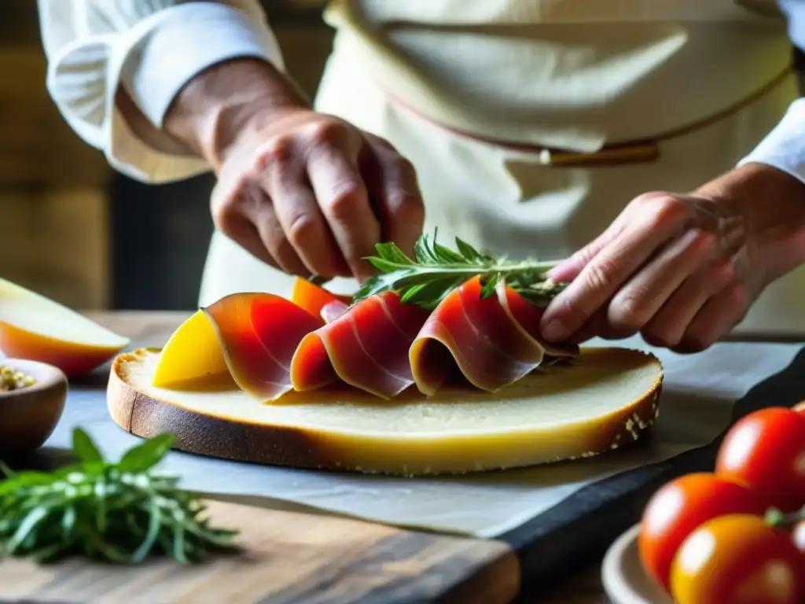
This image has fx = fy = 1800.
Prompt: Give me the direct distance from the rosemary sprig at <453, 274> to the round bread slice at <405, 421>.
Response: 116 mm

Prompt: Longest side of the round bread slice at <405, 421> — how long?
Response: 260 mm

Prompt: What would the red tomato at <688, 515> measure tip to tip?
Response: 43 mm

